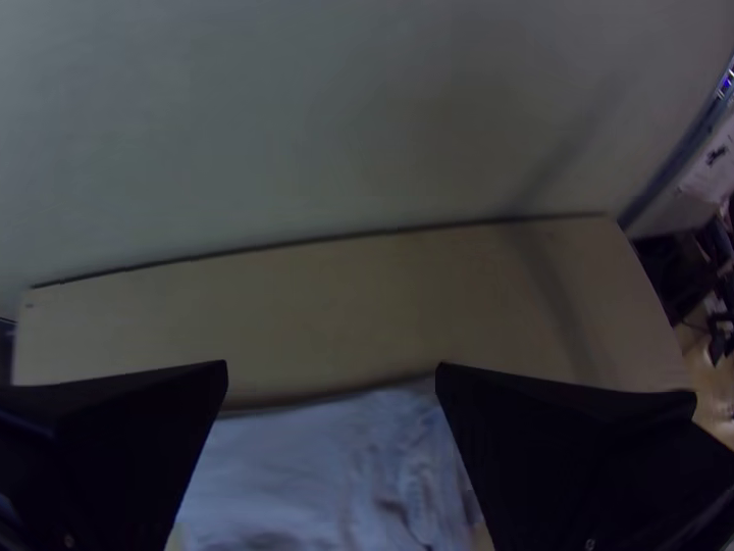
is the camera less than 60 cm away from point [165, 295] Yes.
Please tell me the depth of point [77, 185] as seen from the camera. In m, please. About 0.277 m.
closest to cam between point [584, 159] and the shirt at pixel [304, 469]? The shirt at pixel [304, 469].
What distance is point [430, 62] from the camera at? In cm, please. About 31.4 cm.
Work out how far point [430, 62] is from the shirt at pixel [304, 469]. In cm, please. About 44.6 cm.
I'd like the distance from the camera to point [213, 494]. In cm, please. About 28.9 cm.
